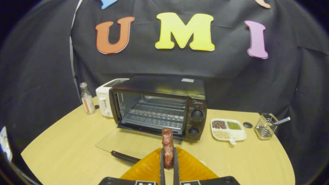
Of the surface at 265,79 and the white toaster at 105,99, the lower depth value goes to the white toaster at 105,99.
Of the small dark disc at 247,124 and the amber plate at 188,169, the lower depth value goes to the amber plate.
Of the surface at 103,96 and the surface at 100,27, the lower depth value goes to the surface at 103,96.
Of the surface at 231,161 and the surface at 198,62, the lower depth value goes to the surface at 231,161.
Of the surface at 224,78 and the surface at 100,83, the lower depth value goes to the surface at 224,78.
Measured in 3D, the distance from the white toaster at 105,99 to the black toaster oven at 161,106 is 26.7cm.
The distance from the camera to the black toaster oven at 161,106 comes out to 57.7cm.
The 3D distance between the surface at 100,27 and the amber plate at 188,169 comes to 99.5cm.
